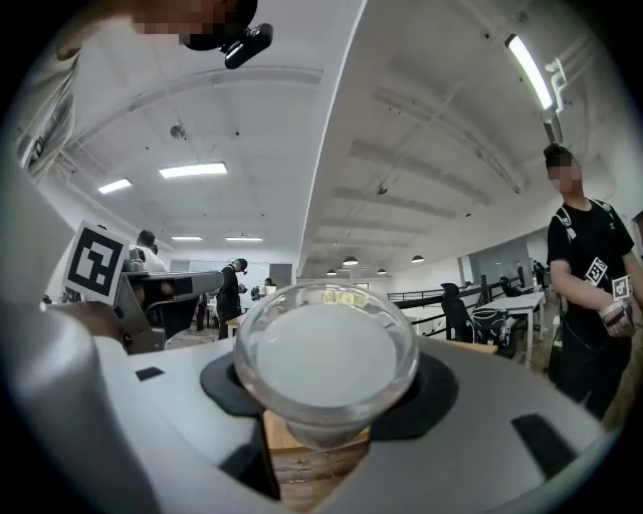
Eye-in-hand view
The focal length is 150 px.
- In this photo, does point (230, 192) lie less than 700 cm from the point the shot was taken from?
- yes
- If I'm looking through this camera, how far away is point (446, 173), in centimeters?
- 280.6 cm.
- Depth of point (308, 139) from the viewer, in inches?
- The depth is 91.8 in.
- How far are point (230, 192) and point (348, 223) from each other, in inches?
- I'd say 152.4 in.
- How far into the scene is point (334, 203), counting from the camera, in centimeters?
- Around 430.3 cm.
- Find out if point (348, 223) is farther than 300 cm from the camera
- yes
